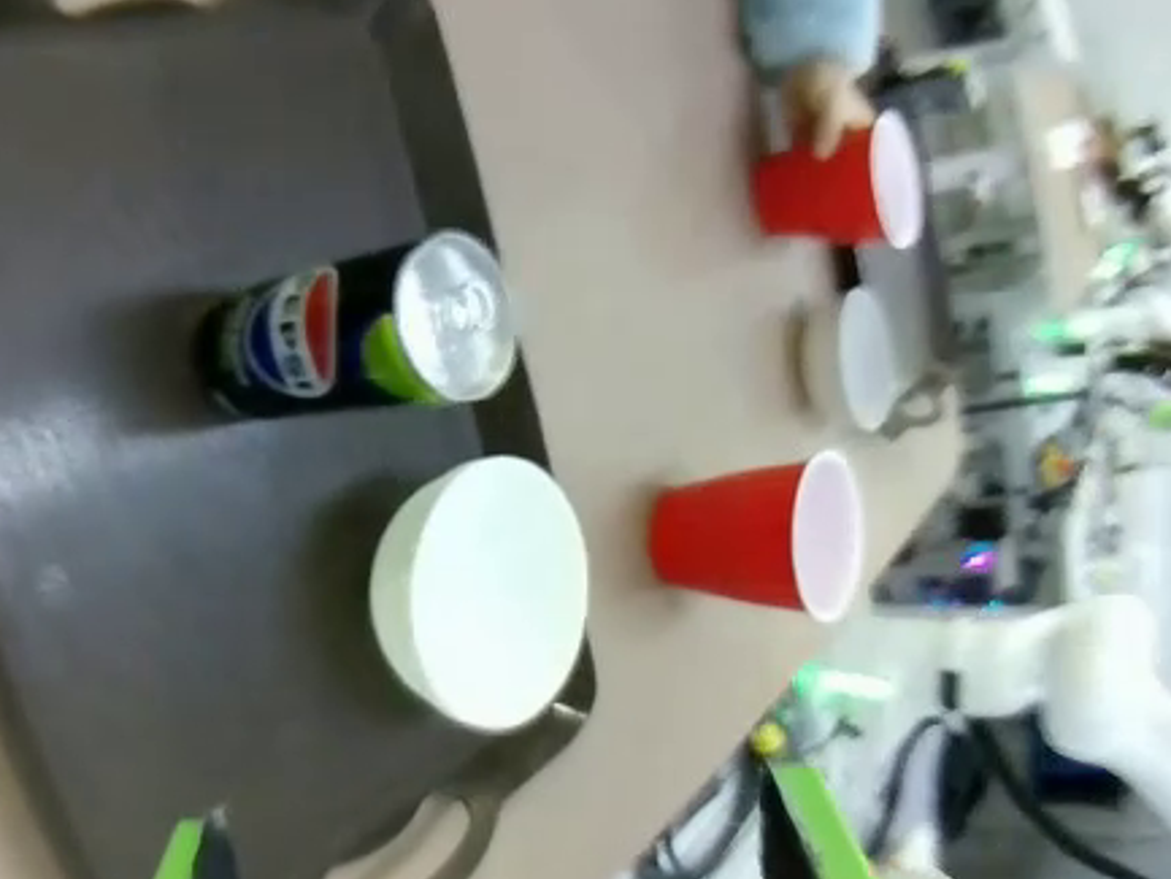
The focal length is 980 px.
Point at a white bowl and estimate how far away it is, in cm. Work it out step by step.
Location: (480, 588)
Opposite edges: (478, 458), (478, 731)
Apparent size = 731 - 458 = 273 px
Real size ≈ 11.0 cm
Distance = focal length * real size / apparent size = 980 * 11.0 / 273 = 39.5 cm
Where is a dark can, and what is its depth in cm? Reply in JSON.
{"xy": [363, 325], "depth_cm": 28.8}
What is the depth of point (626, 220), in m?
0.587
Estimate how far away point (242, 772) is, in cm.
36.1
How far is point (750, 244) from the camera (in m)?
0.712
